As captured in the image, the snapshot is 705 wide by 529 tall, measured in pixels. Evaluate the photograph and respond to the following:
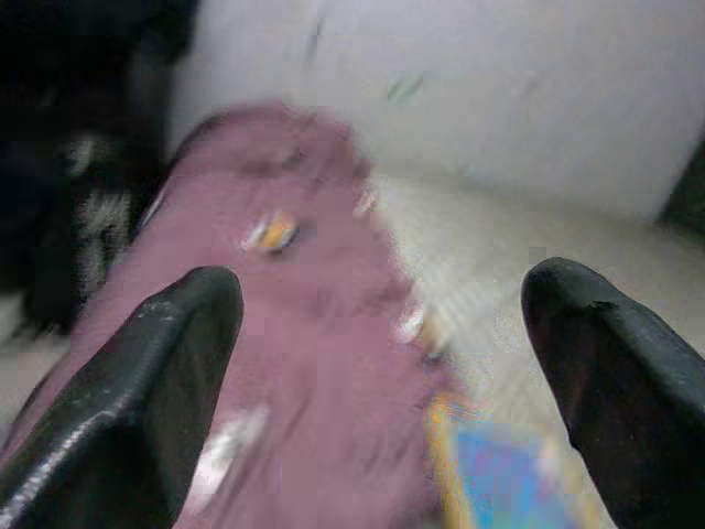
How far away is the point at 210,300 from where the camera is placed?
8.4cm

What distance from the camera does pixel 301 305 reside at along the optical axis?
628 millimetres

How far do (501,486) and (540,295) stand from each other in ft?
1.290

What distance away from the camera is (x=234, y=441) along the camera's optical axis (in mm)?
385

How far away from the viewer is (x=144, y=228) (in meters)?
0.789

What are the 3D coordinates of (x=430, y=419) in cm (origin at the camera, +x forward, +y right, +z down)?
(45.0, 7.5, 15.6)

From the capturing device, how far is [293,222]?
87.6cm

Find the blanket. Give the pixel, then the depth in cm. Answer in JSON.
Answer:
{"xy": [285, 320], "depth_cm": 59.0}

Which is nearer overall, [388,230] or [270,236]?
[270,236]

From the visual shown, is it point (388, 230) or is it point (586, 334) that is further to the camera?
point (388, 230)

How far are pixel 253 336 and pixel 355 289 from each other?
0.203 metres

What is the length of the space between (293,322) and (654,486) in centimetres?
54.2

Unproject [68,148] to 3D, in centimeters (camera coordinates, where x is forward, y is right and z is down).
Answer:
(100.6, -64.7, -26.2)

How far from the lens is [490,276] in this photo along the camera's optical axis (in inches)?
36.49

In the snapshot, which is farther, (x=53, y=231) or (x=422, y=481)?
(x=53, y=231)

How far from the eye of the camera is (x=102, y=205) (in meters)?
1.042

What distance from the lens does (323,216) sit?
3.071 feet

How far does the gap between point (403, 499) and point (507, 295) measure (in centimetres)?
58.0

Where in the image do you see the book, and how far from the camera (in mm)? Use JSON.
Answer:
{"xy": [502, 478], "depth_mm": 428}
